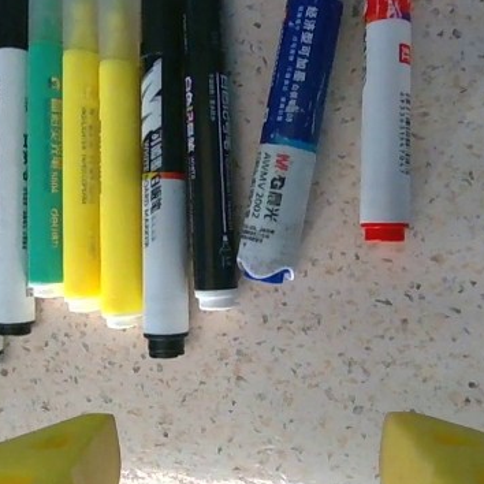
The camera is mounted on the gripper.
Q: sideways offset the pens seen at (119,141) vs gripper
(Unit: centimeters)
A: left 4.6 cm
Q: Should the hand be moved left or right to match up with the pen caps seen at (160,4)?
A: left
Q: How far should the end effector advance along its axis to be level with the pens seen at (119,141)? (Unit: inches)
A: 4.8 in
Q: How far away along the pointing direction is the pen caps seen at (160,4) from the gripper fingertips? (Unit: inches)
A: 5.5 in
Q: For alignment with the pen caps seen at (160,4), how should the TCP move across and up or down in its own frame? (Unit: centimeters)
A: left 3.1 cm; up 6.4 cm
